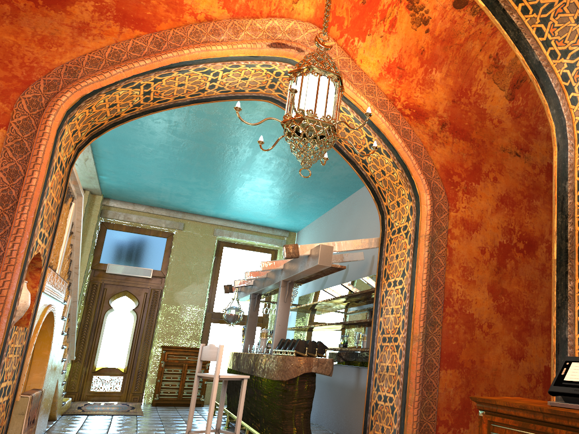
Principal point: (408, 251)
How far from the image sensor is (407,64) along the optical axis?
18.6 ft

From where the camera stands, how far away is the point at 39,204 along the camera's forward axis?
3958mm

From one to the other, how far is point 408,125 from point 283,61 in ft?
5.14

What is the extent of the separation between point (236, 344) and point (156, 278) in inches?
96.0

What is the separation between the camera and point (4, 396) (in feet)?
13.3

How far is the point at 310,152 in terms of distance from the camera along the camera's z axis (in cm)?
402

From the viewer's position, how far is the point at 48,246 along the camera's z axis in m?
4.62

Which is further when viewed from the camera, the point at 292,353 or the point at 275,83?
the point at 292,353

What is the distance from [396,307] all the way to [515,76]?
3323mm

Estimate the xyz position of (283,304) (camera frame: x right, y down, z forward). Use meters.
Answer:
(-1.81, 0.79, 7.21)

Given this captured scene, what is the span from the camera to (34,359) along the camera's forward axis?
5.66 metres

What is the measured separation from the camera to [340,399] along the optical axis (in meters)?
8.37

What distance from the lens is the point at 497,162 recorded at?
20.8 ft

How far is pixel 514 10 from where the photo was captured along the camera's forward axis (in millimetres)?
3614

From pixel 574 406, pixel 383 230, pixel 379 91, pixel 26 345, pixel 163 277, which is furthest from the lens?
pixel 163 277

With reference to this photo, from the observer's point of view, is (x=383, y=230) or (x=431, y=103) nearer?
(x=431, y=103)

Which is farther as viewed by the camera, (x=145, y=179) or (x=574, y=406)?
(x=145, y=179)

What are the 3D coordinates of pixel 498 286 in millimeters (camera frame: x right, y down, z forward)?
(1175, 442, 6023)

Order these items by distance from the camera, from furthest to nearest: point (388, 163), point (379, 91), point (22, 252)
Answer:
point (388, 163) > point (379, 91) > point (22, 252)

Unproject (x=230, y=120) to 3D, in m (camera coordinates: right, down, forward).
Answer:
(-2.51, -1.86, 6.83)

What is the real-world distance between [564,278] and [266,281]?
5843 millimetres

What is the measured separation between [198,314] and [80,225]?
5.41 metres

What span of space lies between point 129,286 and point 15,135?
26.5 ft
